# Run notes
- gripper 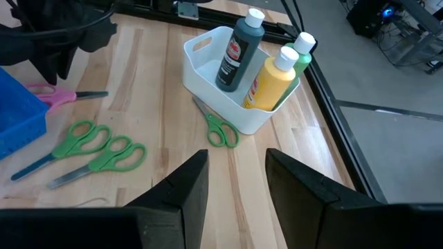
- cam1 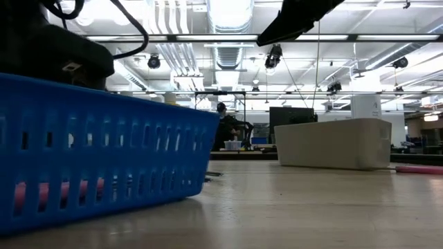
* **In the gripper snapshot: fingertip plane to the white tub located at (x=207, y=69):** 39.7 cm.
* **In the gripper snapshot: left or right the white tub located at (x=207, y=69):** Left.
